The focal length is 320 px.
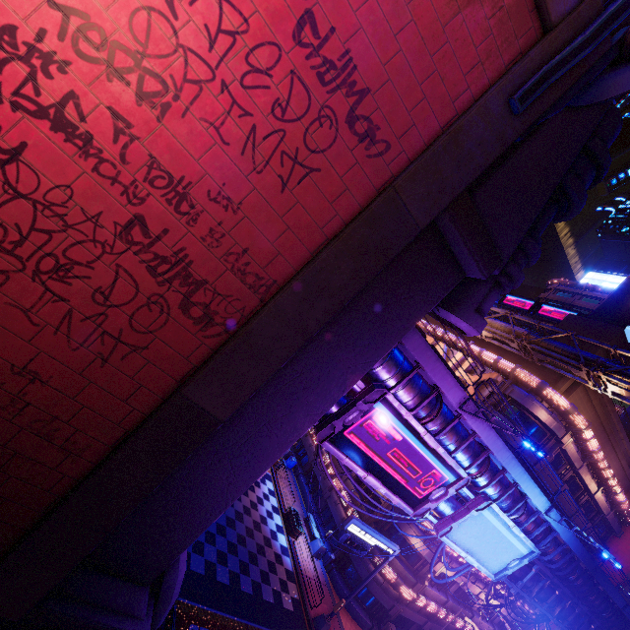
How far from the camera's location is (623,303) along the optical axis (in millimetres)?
50219

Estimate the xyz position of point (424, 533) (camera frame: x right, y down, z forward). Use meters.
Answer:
(8.47, 16.83, 24.31)

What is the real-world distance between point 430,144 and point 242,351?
615cm

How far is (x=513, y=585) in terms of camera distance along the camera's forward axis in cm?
2008

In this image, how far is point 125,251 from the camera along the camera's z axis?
580 centimetres

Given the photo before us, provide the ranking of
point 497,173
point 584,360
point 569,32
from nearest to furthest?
point 569,32, point 497,173, point 584,360

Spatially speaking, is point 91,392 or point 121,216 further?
point 91,392

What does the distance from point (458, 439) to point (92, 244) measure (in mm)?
14606

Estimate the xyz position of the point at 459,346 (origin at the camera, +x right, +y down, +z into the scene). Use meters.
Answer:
(14.64, 3.25, 31.97)

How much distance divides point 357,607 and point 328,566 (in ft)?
10.8

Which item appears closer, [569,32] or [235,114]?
[235,114]

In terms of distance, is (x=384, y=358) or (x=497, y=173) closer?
(x=497, y=173)

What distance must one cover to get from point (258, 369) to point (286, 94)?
17.9ft

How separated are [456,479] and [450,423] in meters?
2.64

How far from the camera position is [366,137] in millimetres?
6531

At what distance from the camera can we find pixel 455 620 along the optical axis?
86.5ft

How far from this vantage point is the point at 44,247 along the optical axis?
17.8ft

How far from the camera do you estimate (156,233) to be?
587 cm

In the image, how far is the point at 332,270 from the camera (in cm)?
681

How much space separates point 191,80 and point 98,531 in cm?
925

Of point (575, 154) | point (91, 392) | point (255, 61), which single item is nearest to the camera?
point (255, 61)

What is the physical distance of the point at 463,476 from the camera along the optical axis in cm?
1334

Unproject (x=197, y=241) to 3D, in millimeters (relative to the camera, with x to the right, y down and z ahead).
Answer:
(-2286, -1425, 6121)
